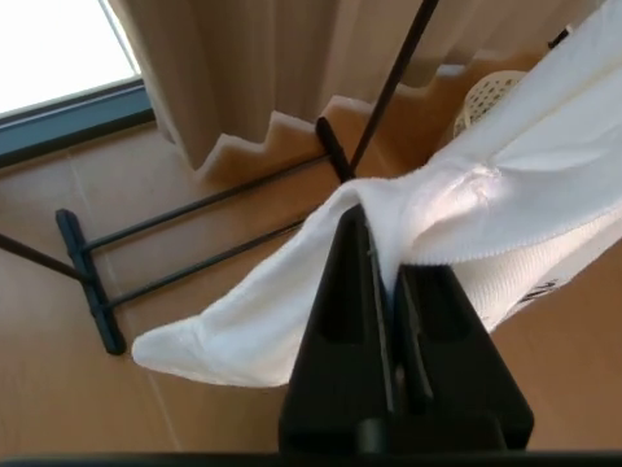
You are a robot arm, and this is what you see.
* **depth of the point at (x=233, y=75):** 38.3 in
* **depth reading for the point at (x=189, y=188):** 48.9 in
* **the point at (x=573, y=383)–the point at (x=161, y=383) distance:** 45.9 in
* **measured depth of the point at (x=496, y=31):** 52.3 in
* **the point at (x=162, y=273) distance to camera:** 46.4 in
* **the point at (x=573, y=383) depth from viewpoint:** 47.1 in
